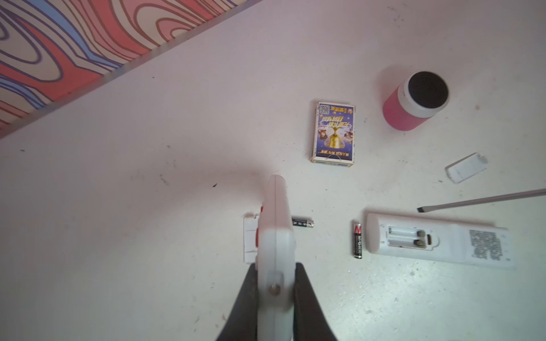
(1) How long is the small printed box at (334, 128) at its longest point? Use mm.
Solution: Around 92 mm, longest side.
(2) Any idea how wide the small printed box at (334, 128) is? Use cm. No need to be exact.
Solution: About 6 cm, judging by the image.
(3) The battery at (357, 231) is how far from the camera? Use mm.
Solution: It's roughly 268 mm from the lens.
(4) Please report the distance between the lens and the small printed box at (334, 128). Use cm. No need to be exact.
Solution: About 29 cm from the camera.
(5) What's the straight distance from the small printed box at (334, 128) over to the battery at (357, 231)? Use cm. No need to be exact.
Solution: Around 14 cm.
